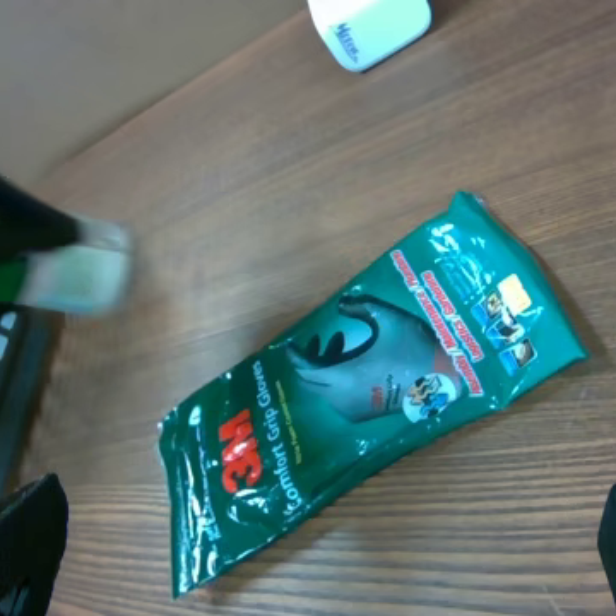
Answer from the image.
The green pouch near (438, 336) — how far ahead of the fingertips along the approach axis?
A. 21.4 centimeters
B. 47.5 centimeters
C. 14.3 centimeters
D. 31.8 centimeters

A

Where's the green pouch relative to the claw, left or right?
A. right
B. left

A

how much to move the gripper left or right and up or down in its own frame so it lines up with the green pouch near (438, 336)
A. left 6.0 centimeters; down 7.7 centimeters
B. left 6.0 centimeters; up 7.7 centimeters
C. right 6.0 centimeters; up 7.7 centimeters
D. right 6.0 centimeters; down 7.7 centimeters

D

